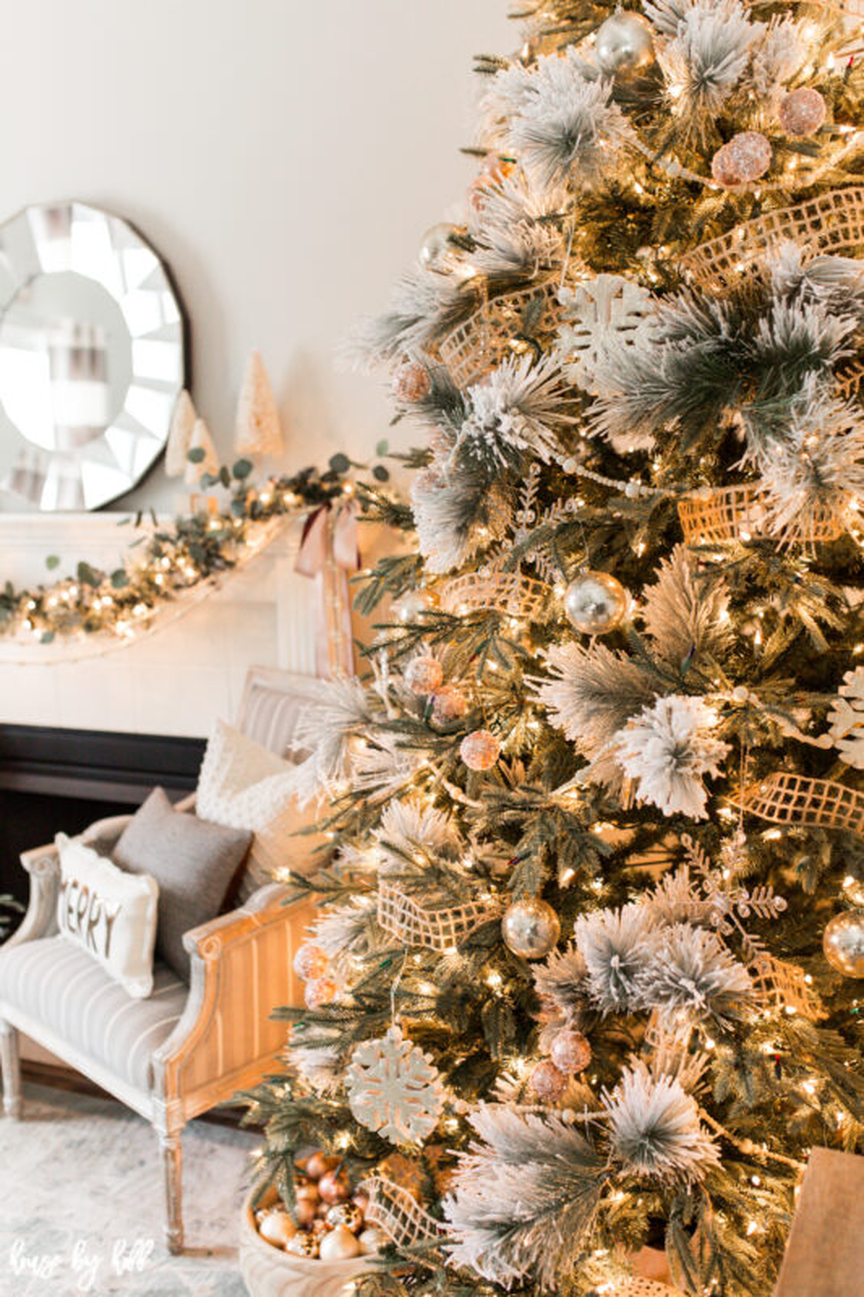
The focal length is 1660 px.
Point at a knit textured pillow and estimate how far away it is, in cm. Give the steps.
Pixel: (255, 804)
Edge pixels: (216, 722), (297, 873)
Apparent span = sqrt((297 - 216)^2 + (873 - 722)^2) = 171 px
Actual span ≈ 39.0 cm
Distance = focal length * actual span / apparent span = 1660 * 39.0 / 171 = 378.6 cm
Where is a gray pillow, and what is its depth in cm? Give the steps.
Pixel: (180, 869)
Edge pixels: (161, 788), (188, 978)
Apparent span = sqrt((188 - 161)^2 + (978 - 788)^2) = 192 px
Actual span ≈ 42.8 cm
Distance = focal length * actual span / apparent span = 1660 * 42.8 / 192 = 370.0 cm
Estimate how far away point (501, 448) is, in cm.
265.6
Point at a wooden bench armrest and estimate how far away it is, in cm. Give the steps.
Pixel: (234, 1001)
Edge pixels: (183, 1117), (284, 887)
Apparent span = sqrt((284 - 183)^2 + (1117 - 887)^2) = 251 px
Actual span ≈ 54.5 cm
Distance = focal length * actual span / apparent span = 1660 * 54.5 / 251 = 360.4 cm
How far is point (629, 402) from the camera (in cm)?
249.5
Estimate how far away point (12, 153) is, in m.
4.595
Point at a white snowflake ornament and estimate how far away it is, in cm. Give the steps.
Pixel: (394, 1088)
Edge pixels: (373, 1041), (419, 1142)
Apparent span = sqrt((419 - 373)^2 + (1142 - 1041)^2) = 111 px
Actual span ≈ 18.2 cm
Distance = focal length * actual span / apparent span = 1660 * 18.2 / 111 = 272.2 cm
